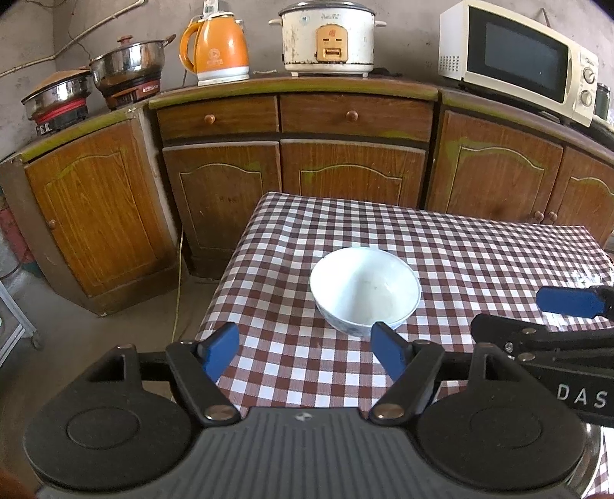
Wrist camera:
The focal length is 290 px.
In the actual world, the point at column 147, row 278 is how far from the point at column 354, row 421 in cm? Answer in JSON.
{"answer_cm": 104.8}
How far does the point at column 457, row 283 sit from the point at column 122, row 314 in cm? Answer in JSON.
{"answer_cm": 108.0}
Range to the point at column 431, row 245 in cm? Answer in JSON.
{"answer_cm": 46.8}
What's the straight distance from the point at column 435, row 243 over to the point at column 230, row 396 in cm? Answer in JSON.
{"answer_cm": 41.0}
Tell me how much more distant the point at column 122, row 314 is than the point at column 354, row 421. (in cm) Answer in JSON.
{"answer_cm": 85.5}
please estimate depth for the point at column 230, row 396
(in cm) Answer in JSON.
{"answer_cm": 27.4}
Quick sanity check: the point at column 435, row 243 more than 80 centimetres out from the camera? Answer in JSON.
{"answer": false}
